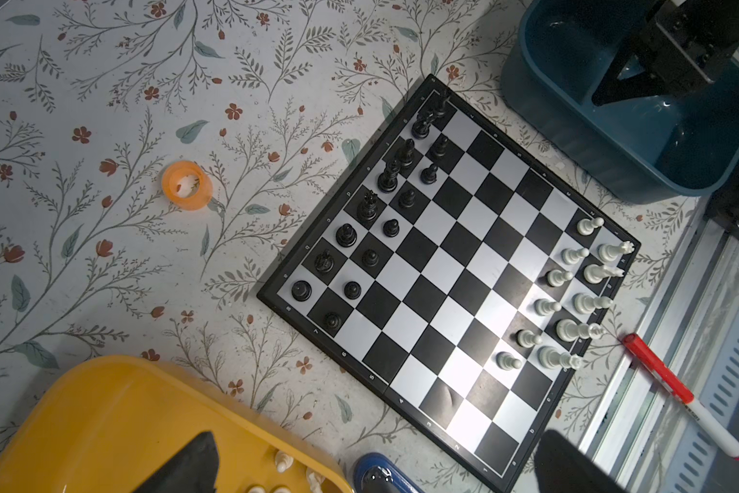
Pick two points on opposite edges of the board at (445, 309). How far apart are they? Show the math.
True span ≈ 27.9 cm
Endpoints: (377, 395), (555, 175)
Span in pixels = √((555 − 377)² + (395 − 175)²) = 283 px
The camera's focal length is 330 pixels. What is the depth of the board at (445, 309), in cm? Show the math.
Distance from the camera = focal length × true span ÷ span in pixels = 330 × 27.9 ÷ 283 = 32.5 cm
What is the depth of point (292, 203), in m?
0.327
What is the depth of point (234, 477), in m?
0.279
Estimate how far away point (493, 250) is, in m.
0.326
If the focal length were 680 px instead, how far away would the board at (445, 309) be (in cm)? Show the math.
Distance from the camera = focal length × true span ÷ span in pixels = 680 × 27.9 ÷ 283 = 67.0 cm
